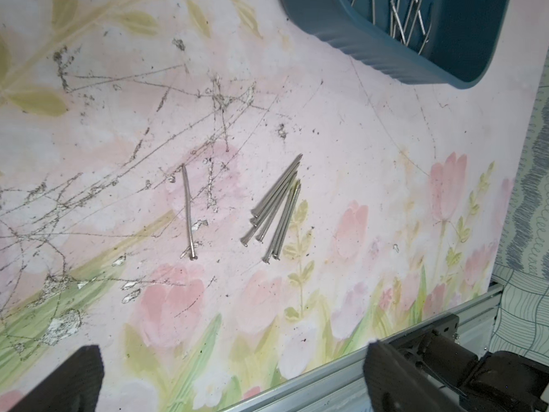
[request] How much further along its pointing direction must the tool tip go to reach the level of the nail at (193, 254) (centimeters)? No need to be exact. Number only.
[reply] 13
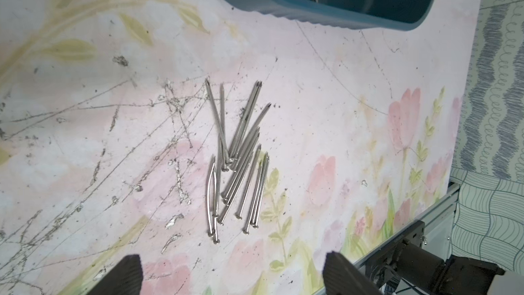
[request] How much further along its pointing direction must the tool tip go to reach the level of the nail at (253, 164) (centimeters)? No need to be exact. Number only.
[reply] 14
